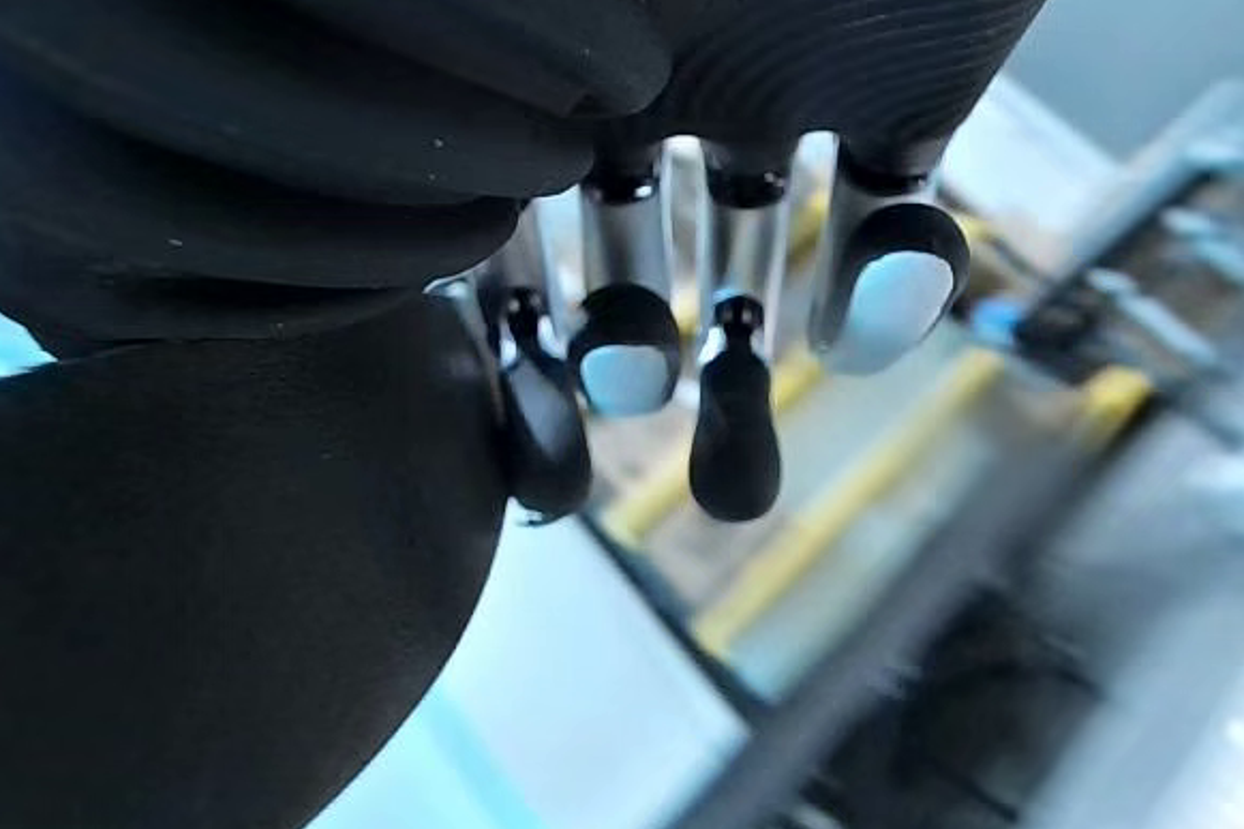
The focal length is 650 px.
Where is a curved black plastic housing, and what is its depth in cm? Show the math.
Position in the image: (626, 348)
Edges: (625, 283), (625, 414)
Apparent size = 414 − 283 = 131 px
True size ≈ 2.5 cm
Distance = focal length × true size ÷ apparent size = 650 × 2.5 ÷ 131 = 12.4 cm
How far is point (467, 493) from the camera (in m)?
0.096
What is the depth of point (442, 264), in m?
0.074
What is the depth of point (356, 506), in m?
0.083
